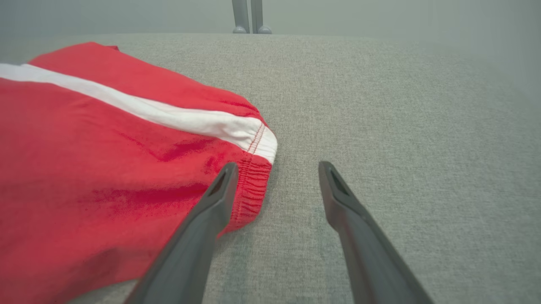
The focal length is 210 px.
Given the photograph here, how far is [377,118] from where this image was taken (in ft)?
0.614

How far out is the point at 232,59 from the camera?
24.3 cm

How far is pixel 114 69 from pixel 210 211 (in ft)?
0.447

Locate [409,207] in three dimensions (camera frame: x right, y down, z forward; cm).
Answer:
(9.5, 3.8, 14.0)

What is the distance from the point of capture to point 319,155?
16.2cm

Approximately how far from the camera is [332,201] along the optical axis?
8.4 centimetres

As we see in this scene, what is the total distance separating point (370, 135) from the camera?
0.575 ft

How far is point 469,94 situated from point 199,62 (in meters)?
0.299

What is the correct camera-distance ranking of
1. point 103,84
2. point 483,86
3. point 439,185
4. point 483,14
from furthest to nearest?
1. point 483,14
2. point 483,86
3. point 439,185
4. point 103,84

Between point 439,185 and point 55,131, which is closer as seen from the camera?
point 55,131

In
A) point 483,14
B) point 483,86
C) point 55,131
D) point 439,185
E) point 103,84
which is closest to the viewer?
point 55,131

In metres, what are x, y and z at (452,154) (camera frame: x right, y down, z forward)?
(0.149, 0.002, 0.166)

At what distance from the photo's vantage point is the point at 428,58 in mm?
259

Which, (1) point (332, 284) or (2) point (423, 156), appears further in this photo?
(2) point (423, 156)

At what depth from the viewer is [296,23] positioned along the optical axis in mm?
557

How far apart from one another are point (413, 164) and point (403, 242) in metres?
0.064

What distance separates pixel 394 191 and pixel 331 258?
67 millimetres

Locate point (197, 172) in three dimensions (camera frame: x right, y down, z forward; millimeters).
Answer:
(-41, 12, 118)

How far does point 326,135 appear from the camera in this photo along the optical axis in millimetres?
174

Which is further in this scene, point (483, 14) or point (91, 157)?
point (483, 14)

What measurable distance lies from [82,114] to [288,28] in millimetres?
581

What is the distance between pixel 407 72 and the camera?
0.235 meters
